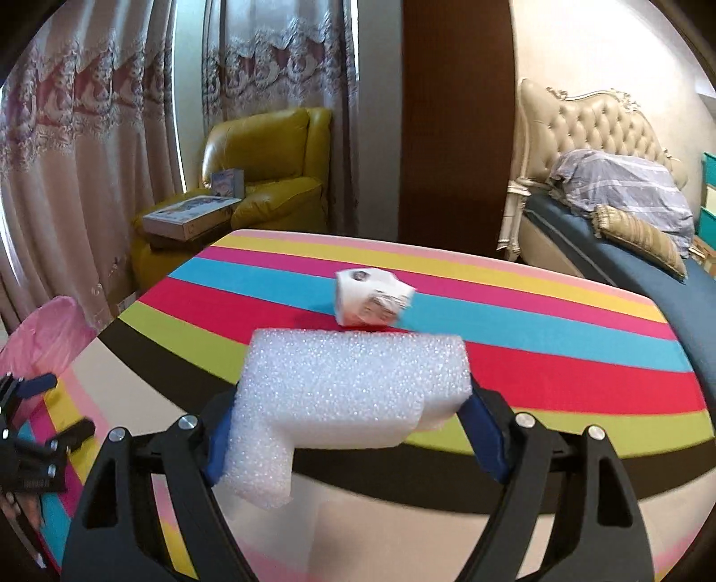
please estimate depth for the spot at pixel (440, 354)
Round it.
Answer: Looking through the camera, the spot at pixel (440, 354) is about 10 centimeters away.
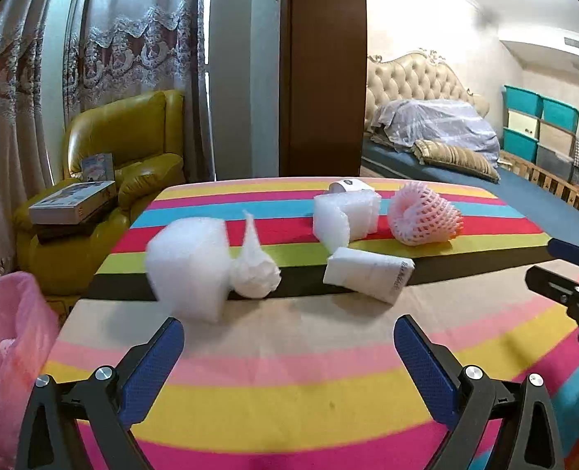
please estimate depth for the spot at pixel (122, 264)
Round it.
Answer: Looking through the camera, the spot at pixel (122, 264) is about 26 centimeters away.
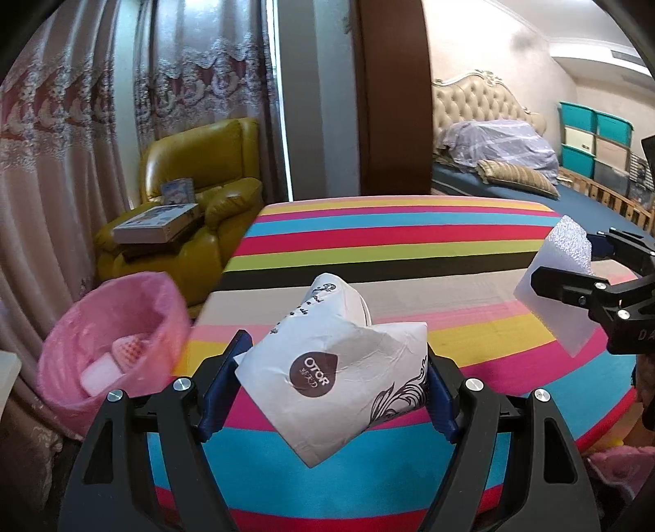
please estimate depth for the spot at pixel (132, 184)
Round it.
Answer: Looking through the camera, the spot at pixel (132, 184) is about 121 centimeters away.
